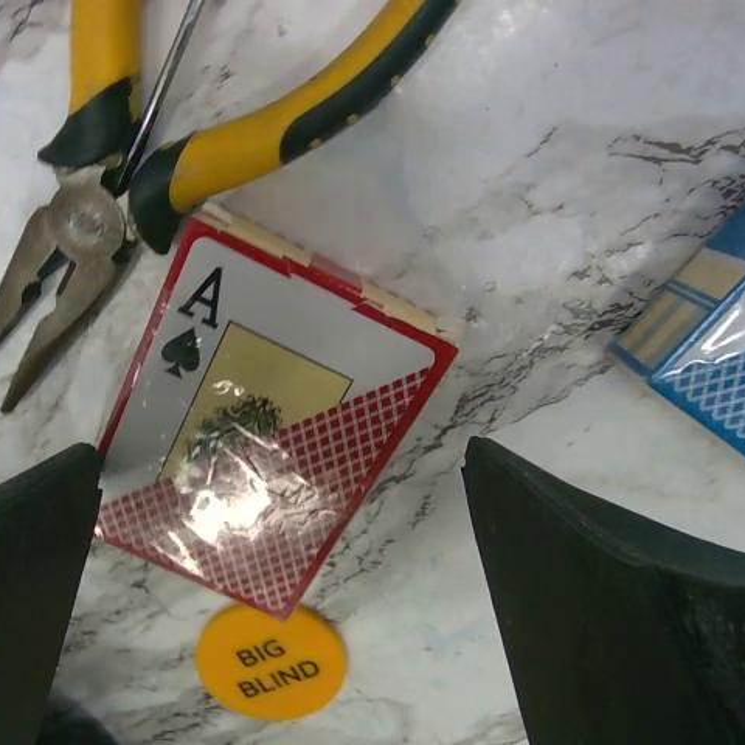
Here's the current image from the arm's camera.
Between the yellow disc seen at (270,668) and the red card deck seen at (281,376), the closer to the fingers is the red card deck.
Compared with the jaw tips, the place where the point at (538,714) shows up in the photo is lower.
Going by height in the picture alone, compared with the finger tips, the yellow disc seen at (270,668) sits lower.
